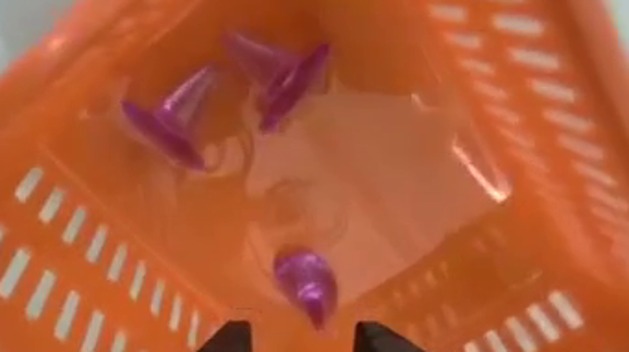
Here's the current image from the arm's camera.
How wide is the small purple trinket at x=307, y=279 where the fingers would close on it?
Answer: 1.4 centimeters
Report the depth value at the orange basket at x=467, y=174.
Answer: 15.8 centimeters
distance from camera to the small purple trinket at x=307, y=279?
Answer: 16.9 centimeters
